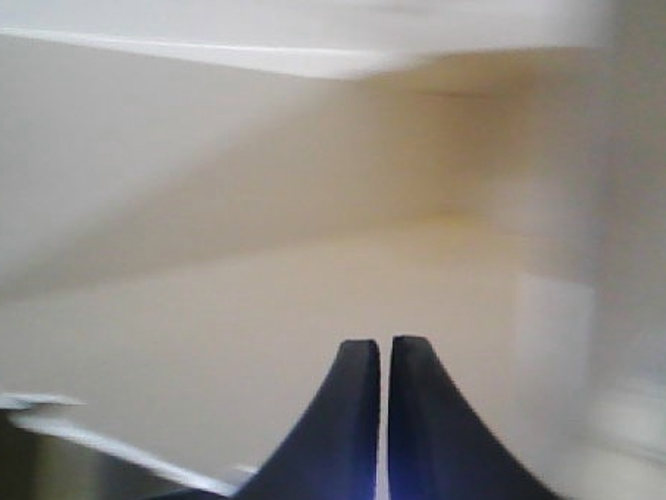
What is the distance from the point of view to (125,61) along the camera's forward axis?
398 mm

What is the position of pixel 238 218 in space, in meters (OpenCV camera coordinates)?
(-0.061, -0.021, 0.480)

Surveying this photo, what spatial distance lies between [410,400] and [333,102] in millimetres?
459

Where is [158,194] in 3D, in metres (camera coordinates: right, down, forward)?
(-0.100, -0.032, 0.427)

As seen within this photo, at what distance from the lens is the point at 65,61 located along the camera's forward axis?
0.37 m

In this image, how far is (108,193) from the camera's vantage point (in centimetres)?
40.5

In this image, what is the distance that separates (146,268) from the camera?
0.44 meters

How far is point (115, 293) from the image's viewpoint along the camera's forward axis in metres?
0.42

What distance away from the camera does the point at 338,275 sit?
0.50 meters

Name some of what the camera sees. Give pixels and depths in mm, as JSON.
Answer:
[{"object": "blurred bin", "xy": [206, 177], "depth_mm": 448}]

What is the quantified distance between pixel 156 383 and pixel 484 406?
0.15 m

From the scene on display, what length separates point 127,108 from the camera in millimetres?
402

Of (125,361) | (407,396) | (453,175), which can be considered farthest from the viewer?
(453,175)

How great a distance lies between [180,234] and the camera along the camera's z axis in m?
0.45

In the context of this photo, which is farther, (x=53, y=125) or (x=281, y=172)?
(x=281, y=172)

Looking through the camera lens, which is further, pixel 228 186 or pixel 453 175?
pixel 453 175

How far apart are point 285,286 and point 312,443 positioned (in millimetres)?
385

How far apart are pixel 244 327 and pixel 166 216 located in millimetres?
83
